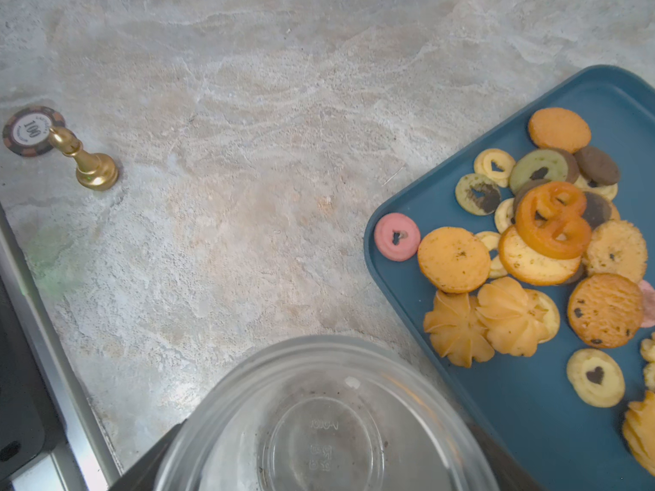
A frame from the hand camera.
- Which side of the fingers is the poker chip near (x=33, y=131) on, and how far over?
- left 219 mm
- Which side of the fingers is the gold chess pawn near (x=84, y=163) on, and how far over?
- left 161 mm
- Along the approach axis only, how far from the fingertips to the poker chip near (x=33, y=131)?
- 173 mm
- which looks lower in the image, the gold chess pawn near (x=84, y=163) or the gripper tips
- the gripper tips
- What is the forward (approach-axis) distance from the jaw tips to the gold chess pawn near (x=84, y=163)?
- 138 mm
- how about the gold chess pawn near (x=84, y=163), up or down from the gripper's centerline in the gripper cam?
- up
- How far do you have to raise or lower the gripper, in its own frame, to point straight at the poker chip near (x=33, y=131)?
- up 80 mm
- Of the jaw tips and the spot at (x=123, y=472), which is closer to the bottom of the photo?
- the spot at (x=123, y=472)
